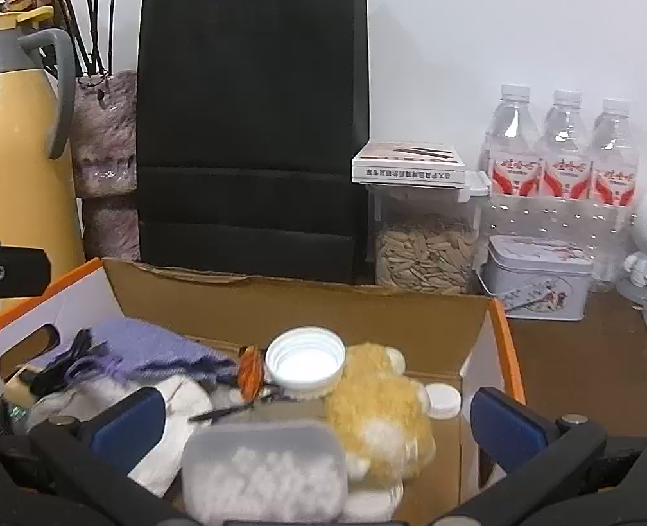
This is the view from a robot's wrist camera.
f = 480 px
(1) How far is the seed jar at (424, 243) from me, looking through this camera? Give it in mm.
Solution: 465 millimeters
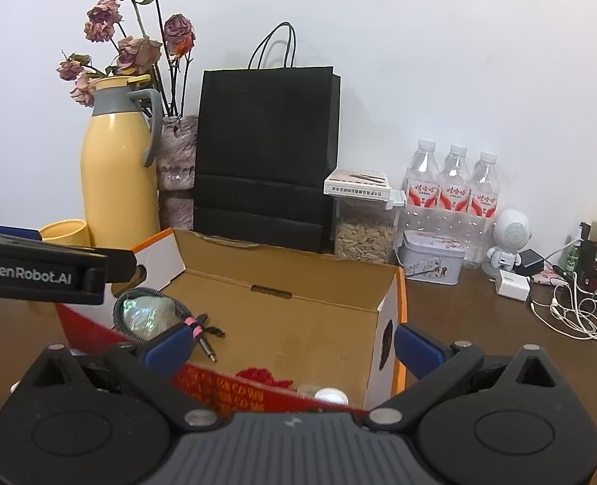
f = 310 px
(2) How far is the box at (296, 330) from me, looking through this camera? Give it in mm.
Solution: 360 millimeters
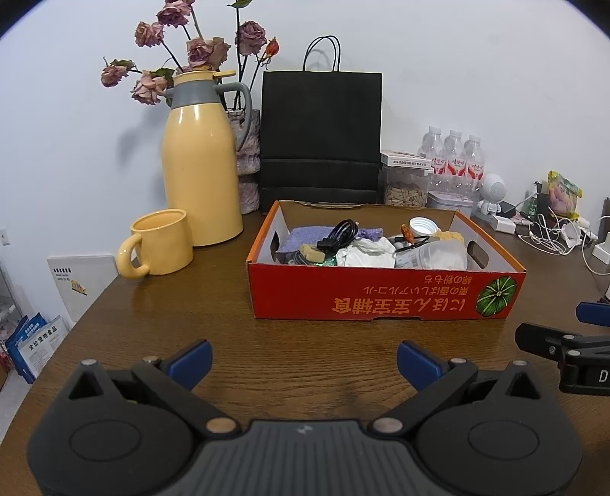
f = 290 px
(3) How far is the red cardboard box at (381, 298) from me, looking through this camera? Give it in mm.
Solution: 291 millimeters
